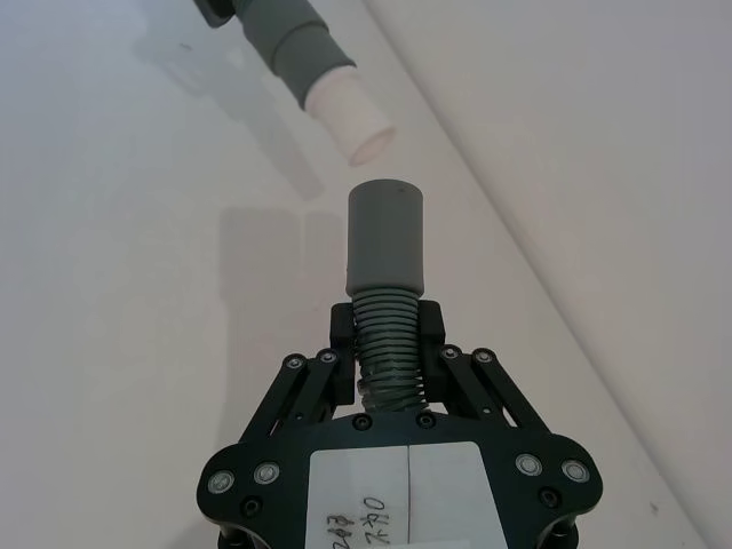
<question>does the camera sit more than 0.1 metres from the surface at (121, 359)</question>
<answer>Yes.</answer>
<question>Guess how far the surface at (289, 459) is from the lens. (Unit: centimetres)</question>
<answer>10.4</answer>
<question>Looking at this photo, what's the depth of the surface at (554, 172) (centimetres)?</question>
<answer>36.7</answer>
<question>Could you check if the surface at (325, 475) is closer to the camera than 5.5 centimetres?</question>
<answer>No.</answer>
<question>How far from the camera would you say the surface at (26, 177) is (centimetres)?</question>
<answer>23.4</answer>
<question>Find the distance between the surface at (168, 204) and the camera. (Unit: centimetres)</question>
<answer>25.9</answer>
